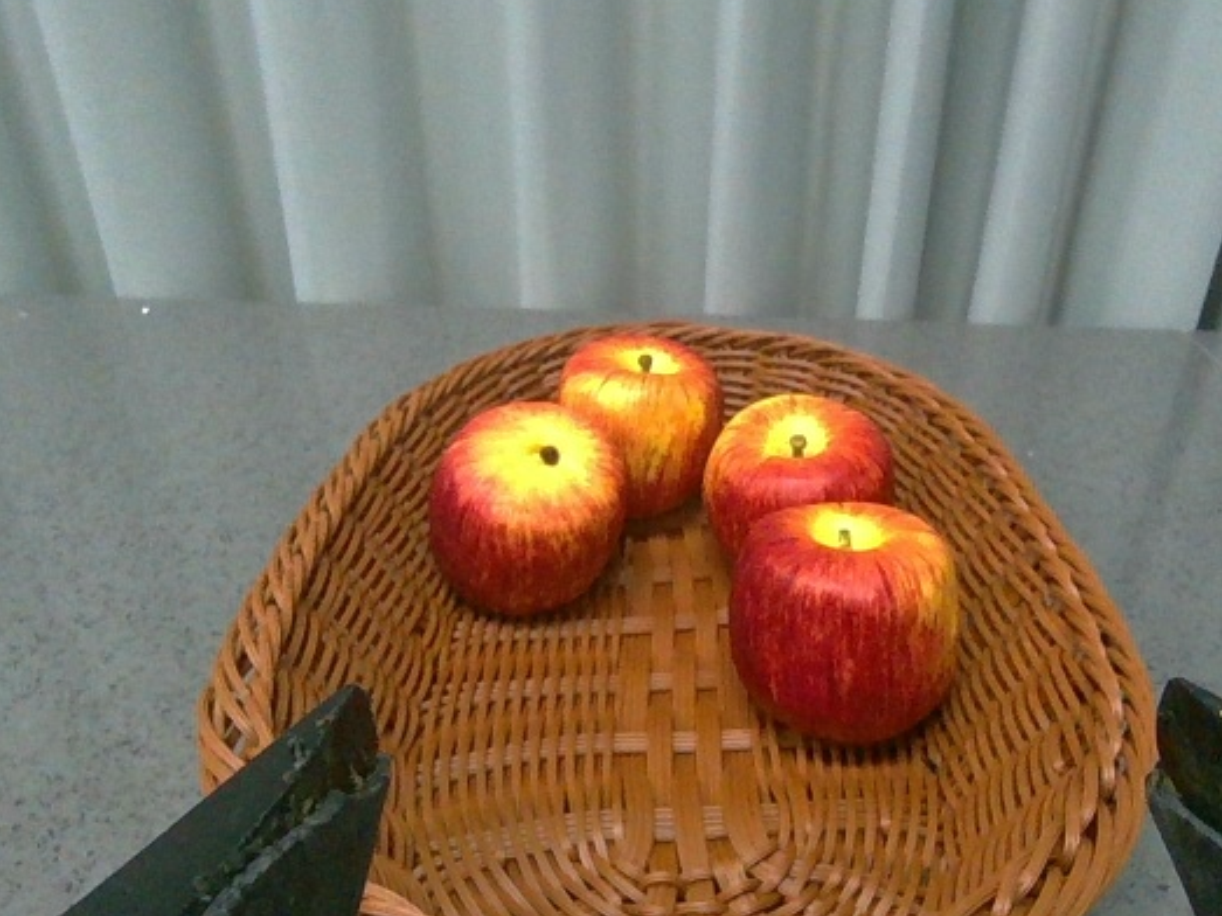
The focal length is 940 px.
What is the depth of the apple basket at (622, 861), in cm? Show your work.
Real size ~ 23.0 cm
Edges: (209, 684), (1148, 684)
Size in pixels = 1148 - 209 = 939 px
Distance from the camera = focal length * real size / size in pixels = 940 * 23.0 / 939 = 23.0 cm
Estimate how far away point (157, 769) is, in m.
0.29
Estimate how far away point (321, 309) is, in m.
0.66
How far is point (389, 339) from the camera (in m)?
0.61
